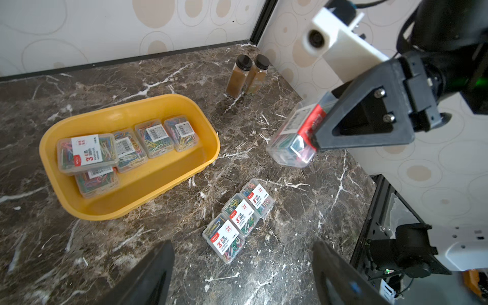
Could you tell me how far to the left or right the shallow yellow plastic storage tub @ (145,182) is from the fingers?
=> Best guess: 7.1 in left.
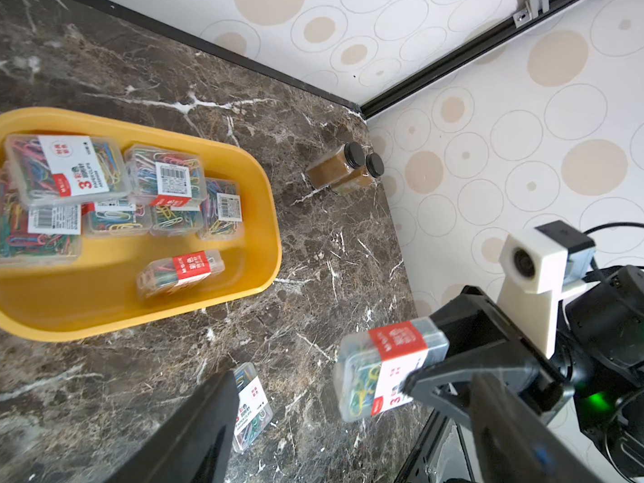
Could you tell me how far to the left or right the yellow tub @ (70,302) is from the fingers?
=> Best guess: 9.3 in left.
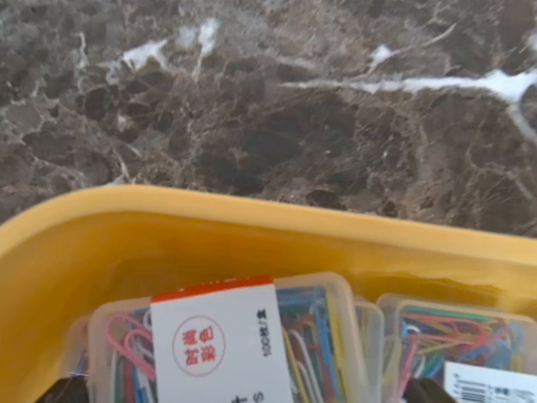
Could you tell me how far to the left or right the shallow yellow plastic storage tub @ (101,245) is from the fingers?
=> Best guess: 1.5 in left.
